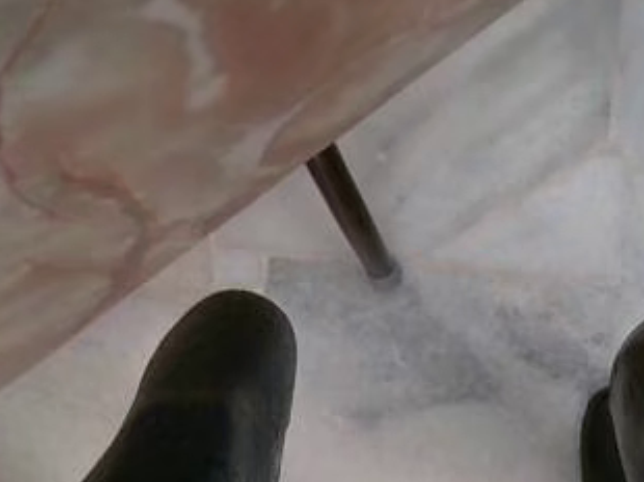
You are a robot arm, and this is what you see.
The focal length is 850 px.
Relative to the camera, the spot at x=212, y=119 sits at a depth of 28.6 centimeters.
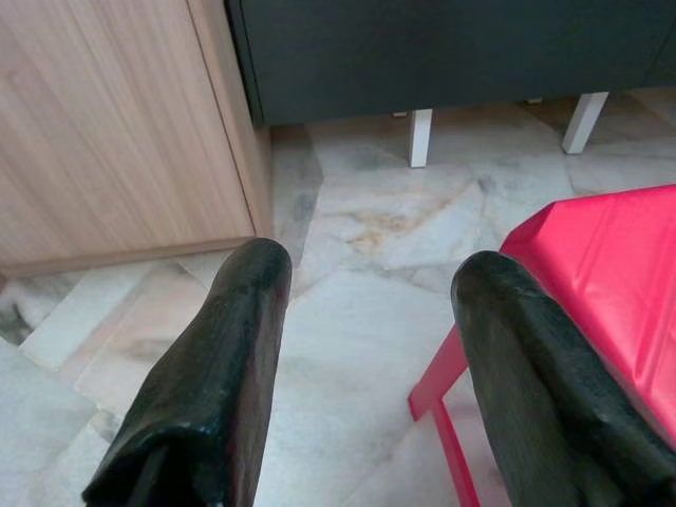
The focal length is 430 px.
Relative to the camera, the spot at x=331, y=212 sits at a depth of 98.6 centimeters.
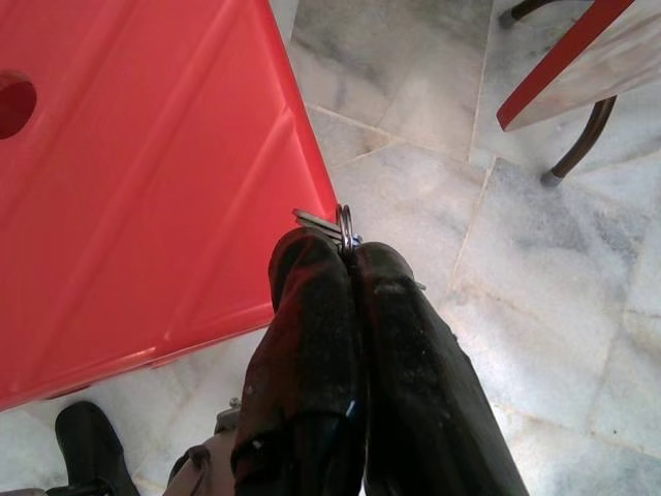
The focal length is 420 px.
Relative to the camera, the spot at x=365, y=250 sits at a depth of 9.2 centimeters.
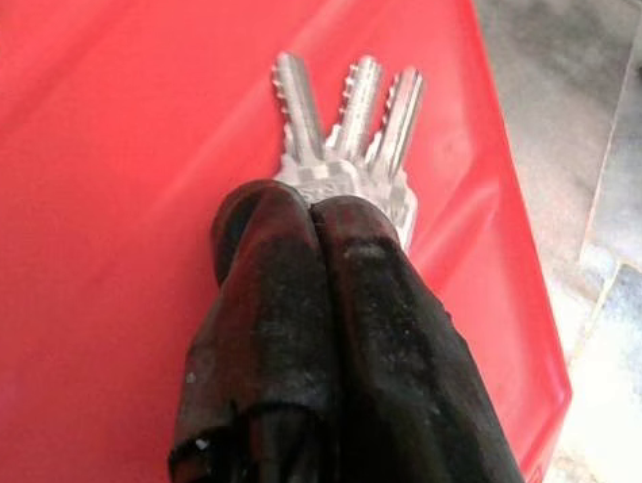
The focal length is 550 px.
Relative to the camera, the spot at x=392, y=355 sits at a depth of 5.7 centimeters.
